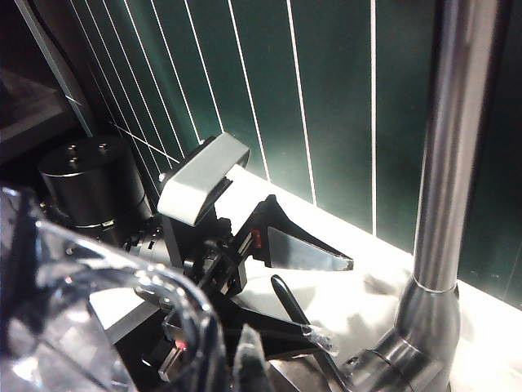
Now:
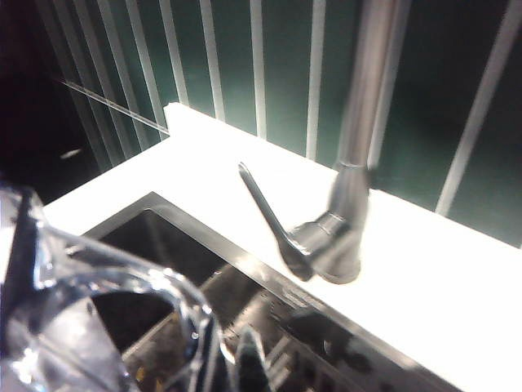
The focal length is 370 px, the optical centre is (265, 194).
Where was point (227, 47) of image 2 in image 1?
[272, 107]
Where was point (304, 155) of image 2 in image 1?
[368, 229]
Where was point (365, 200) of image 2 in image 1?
[452, 328]
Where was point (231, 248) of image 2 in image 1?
hidden
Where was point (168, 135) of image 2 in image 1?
hidden
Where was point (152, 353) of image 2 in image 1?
out of view
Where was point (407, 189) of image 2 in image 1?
[511, 291]
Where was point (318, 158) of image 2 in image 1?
[385, 234]
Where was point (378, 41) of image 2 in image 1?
[463, 148]
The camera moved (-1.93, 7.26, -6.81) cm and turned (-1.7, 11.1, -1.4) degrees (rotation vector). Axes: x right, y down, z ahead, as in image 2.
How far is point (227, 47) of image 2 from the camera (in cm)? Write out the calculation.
Match in image 1: (272, 107)
Lens distortion: small
With the camera's turn undone = (272, 107) rotated by (1.7, -11.1, 1.4) degrees = (202, 93)
Shift in y = 93 − 47 = 46 px
Pixels from centre = 93 − 194 = -101 px
Depth = (focal length × move down − pixels from centre × move ahead) / shift = (370 × 7.26 − (-101) × (-6.81)) / 46 = (2686.2 − 687.81) / 46 = 1998.39 / 46 = 43.4 cm
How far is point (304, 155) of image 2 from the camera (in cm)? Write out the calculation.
Match in image 1: (368, 229)
Lens distortion: small
With the camera's turn undone = (368, 229) rotated by (1.7, -11.1, 1.4) degrees = (293, 218)
Shift in y = 218 − 155 = 63 px
Pixels from centre = 218 − 194 = 24 px
Depth = (focal length × move down − pixels from centre × move ahead) / shift = (370 × 7.26 − 24 × (-6.81)) / 63 = (2686.2 − (-163.44)) / 63 = 2849.64 / 63 = 45.2 cm
